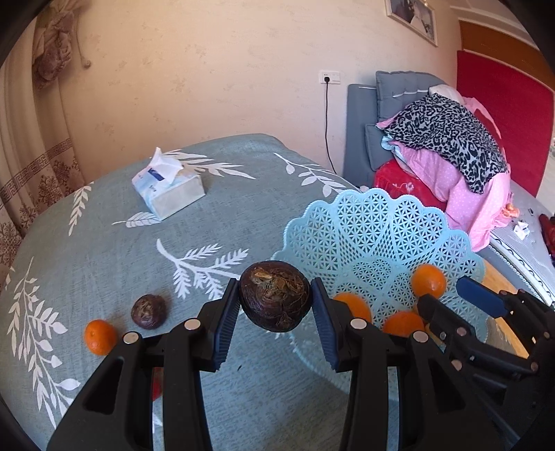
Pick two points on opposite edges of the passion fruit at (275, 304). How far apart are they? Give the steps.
True size: about 4.0 cm
Opposite edges: (275, 260), (275, 332)
Apparent size = 332 - 260 = 72 px
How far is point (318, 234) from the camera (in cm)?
22.6
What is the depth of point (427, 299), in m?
0.12
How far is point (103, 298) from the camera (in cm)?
19.7
